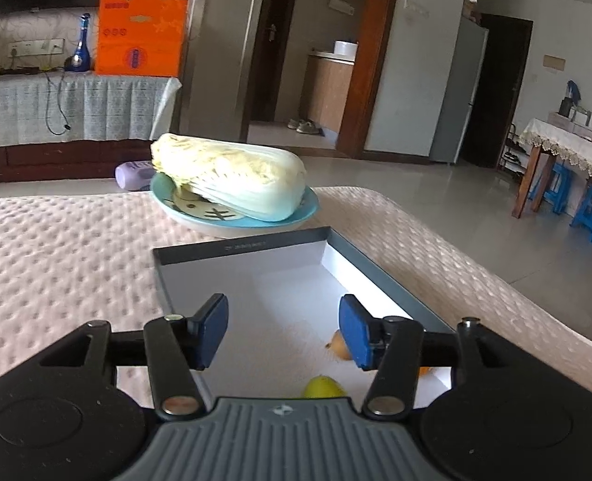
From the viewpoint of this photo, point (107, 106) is 4.4 ft away.
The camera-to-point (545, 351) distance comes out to 0.9 ft.
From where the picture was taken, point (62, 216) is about 1.1 ft away.
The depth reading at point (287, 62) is 10.5 ft.
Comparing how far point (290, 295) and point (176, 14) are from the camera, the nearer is point (290, 295).
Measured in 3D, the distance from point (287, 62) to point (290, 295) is 11.2 ft.
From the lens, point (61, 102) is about 4.0 ft away.
